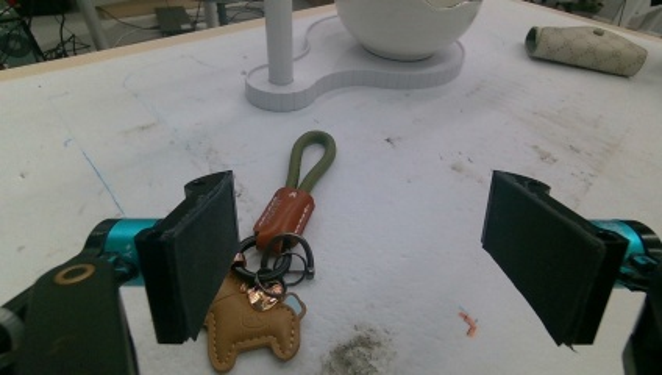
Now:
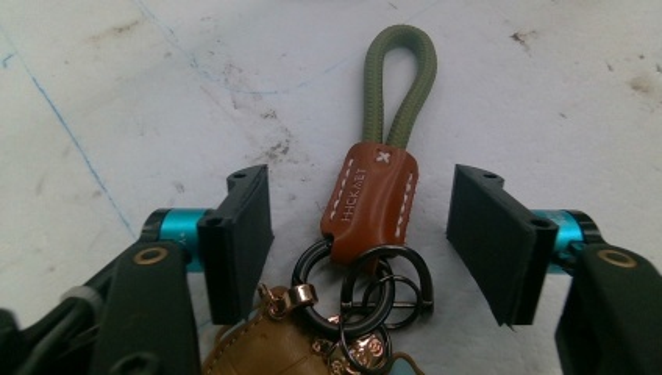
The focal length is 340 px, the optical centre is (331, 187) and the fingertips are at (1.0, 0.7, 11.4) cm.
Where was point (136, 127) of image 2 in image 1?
[147, 181]
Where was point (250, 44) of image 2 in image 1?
[224, 138]
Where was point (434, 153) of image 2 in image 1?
[329, 199]
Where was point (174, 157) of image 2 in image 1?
[169, 197]
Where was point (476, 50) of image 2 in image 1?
[363, 146]
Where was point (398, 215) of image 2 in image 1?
[297, 223]
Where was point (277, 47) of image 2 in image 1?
[241, 141]
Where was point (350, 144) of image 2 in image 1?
[276, 190]
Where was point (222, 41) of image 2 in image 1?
[207, 136]
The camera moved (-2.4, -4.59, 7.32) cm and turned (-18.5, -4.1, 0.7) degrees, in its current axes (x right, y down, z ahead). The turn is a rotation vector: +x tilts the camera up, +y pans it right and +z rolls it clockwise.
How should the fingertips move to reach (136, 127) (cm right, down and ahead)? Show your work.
Match in image 1: (147, 181)
Lens distortion: small
Without the rotation = (147, 181) rotated by (18.5, 4.1, -0.7) degrees = (167, 71)
Disparity in y = 71 - 127 = -56 px
Pixels from centre = 71 - 187 = -116 px
Depth = (focal length · move down - pixels from centre · move ahead) / disparity = (340 · (-4.59) - (-116) · 7.32) / (-56) = (-1560.6 - (-849.12)) / (-56) = -711.48 / (-56) = 12.7 cm
Right of the camera = (x - centre x) · depth / focal length = (136 - 331) · 12.7 / 340 = -7.3 cm
Down from the camera = (y - centre y) · depth / focal length = (127 - 187) · 12.7 / 340 = -2.2 cm
Offset = (right, down, depth) - fingertips = (-7.3, -2.2, 12.7) - (1.0, 0.7, 11.4) = (-8.3, -2.9, 1.3) cm
Between the fingers? no
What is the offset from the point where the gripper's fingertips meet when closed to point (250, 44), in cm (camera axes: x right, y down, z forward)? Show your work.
Match in image 1: (224, 138)
Lens distortion: small
Without the rotation = (224, 138) rotated by (18.5, 4.1, -0.7) degrees = (239, 20)
Disparity in y = 20 - 44 = -24 px
Pixels from centre = 20 - 187 = -167 px
Depth = (focal length · move down - pixels from centre · move ahead) / disparity = (340 · (-4.59) - (-167) · 7.32) / (-24) = (-1560.6 - (-1222.44)) / (-24) = -338.16 / (-24) = 14.1 cm
Right of the camera = (x - centre x) · depth / focal length = (250 - 331) · 14.1 / 340 = -3.4 cm
Down from the camera = (y - centre y) · depth / focal length = (44 - 187) · 14.1 / 340 = -5.9 cm
Offset = (right, down, depth) - fingertips = (-3.4, -5.9, 14.1) - (1.0, 0.7, 11.4) = (-4.4, -6.6, 2.7) cm
Between the fingers? no
